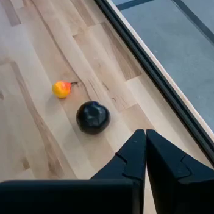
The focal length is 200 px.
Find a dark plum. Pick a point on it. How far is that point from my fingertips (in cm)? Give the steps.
Where the fingertips would meet: at (150, 139), depth ~ 10.9 cm
Dark plum: at (92, 116), depth ~ 32.8 cm
Ahead = object depth - fingertip depth = 32.8 - 10.9 = 21.9 cm
Right of the fingertips ~ -7.3 cm
Down from the fingertips ~ -0.1 cm
Total distance = sqrt(ahead**2 + right**2 + down**2) = sqrt(21.9**2 + (-7.3)**2 + (-0.1)**2) = 23.1 cm
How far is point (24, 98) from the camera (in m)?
0.376
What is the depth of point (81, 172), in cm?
32.8
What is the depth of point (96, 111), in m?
0.330
